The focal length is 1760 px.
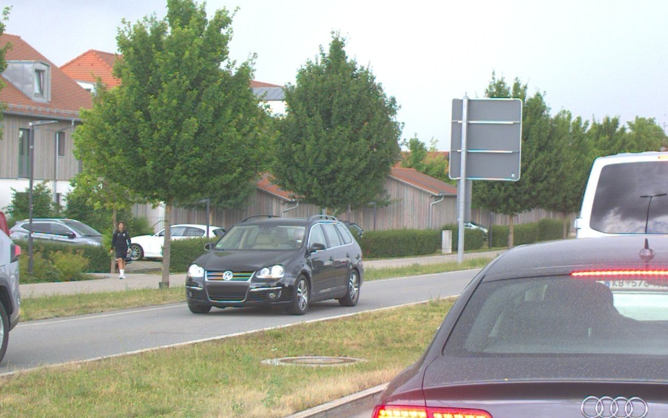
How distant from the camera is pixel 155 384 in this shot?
1411 centimetres

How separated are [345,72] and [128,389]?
127 feet

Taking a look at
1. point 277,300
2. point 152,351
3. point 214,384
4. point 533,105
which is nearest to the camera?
point 214,384

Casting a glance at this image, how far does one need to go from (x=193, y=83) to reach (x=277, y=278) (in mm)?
14705

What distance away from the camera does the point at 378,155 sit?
50.9 meters

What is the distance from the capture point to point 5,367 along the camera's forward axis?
16573 mm

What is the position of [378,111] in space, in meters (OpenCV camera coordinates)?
(1.29, -2.82, 50.94)

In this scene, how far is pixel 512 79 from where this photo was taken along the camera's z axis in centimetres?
7437

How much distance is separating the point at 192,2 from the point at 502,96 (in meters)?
34.9

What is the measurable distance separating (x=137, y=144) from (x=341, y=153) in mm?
11989

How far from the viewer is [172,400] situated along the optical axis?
13.1 meters

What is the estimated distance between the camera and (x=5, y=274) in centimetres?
1651

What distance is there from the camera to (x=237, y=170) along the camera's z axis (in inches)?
1587

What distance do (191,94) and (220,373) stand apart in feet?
80.4

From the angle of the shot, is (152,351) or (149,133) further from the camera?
(149,133)

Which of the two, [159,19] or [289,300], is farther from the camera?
[159,19]

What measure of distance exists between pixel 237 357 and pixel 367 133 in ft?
111

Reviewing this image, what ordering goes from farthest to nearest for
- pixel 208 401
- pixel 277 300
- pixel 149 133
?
pixel 149 133, pixel 277 300, pixel 208 401

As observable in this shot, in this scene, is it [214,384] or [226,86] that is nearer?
[214,384]

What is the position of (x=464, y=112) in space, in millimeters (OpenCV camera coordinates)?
(4570, -3365, 61467)

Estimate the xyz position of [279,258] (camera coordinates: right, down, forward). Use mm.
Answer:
(-796, 723, 25618)

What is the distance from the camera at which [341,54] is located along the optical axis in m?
52.2

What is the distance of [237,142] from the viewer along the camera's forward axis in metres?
39.7
